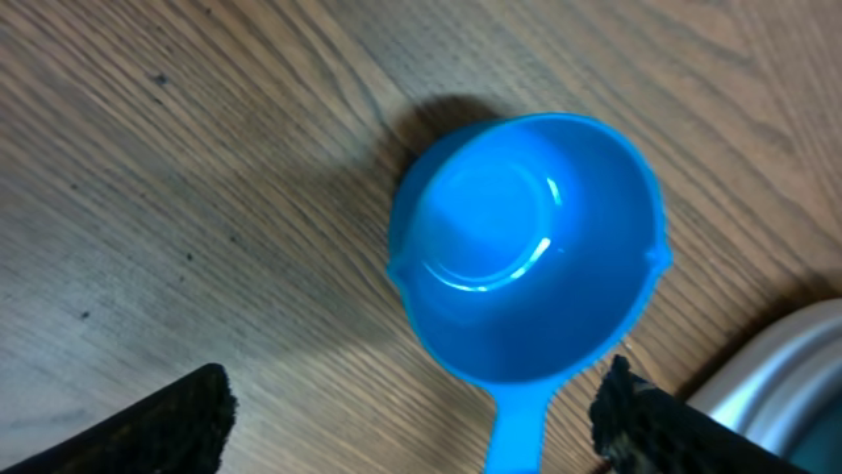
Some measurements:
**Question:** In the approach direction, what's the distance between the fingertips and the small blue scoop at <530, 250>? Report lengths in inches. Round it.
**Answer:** Roughly 3 in ahead of the tips.

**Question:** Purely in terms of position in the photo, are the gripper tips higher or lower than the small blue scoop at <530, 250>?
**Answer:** In the photo, the gripper tips appear lower than the small blue scoop at <530, 250>.

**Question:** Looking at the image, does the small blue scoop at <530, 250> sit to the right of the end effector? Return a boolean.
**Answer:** true

